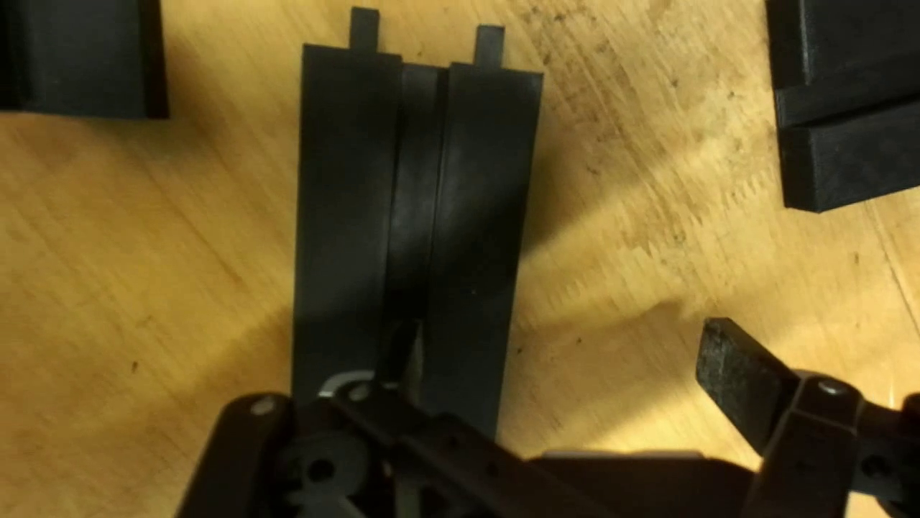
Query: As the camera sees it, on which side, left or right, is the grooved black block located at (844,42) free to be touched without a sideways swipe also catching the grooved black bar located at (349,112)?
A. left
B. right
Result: B.
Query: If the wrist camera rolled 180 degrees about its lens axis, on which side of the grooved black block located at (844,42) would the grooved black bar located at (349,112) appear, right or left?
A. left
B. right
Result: B.
